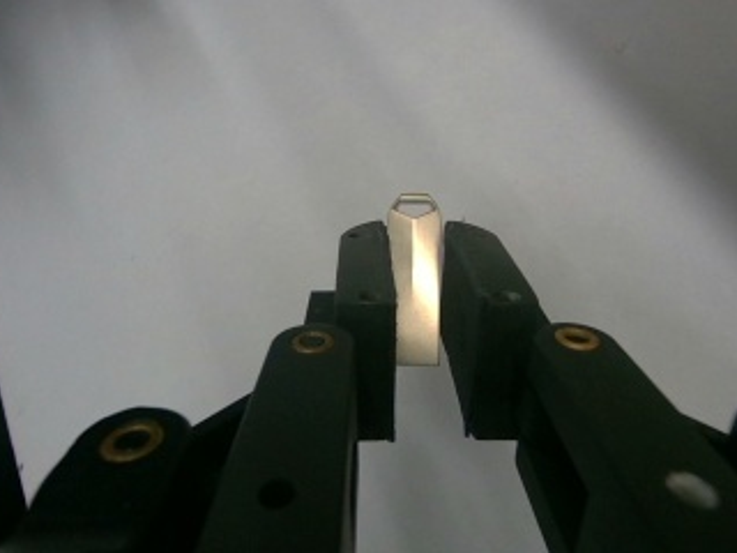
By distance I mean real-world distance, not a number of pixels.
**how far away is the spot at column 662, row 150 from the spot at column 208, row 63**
about 17.4 cm

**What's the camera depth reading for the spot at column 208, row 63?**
about 21.0 cm

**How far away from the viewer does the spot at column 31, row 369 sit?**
about 18.9 cm

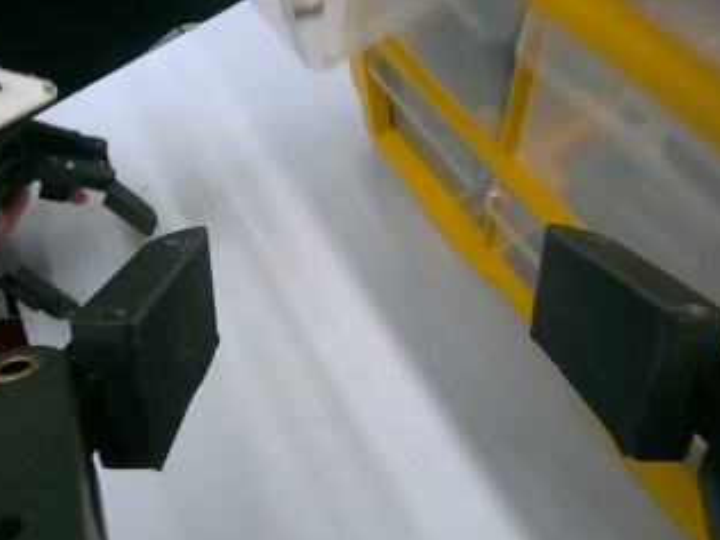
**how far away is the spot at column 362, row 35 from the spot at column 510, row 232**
about 13.4 cm

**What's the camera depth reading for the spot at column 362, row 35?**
about 16.0 cm

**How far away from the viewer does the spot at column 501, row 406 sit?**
about 30.8 cm

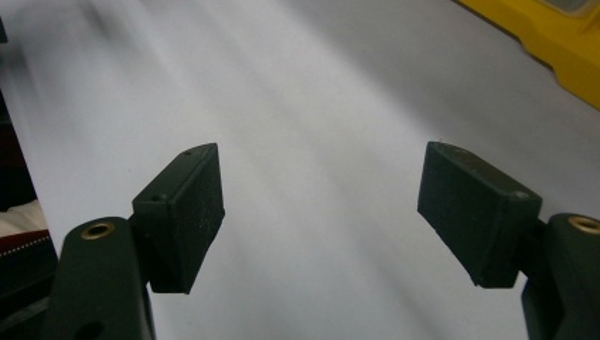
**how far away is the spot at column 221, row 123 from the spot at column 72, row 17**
about 22.2 cm

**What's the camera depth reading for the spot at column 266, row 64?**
about 22.3 cm

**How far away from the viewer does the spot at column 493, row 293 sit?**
about 14.2 cm

